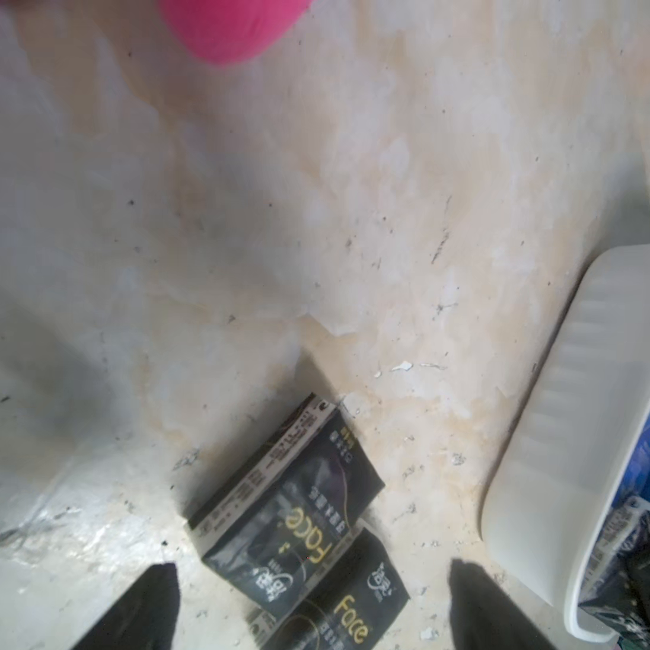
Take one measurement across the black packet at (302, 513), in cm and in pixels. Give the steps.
Actual size ~ 4.4 cm
Edges: (244, 462), (337, 543)
Apparent size = sqrt((337 - 244)**2 + (543 - 462)**2) = 123 px
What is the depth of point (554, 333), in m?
0.271
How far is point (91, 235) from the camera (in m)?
0.104
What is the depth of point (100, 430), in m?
0.115
